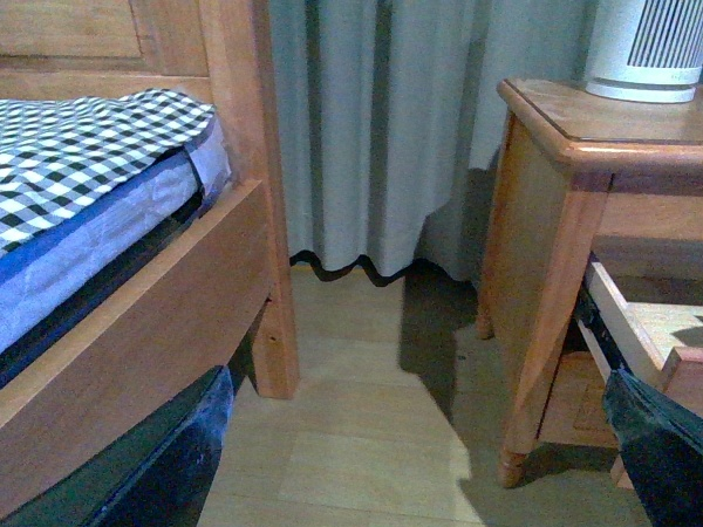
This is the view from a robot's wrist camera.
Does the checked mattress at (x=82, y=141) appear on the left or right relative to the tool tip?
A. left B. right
A. left
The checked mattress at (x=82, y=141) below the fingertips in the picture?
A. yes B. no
B. no
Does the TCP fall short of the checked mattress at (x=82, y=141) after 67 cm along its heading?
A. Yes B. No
B. No
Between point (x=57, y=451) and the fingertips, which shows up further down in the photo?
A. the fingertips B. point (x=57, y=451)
B. point (x=57, y=451)
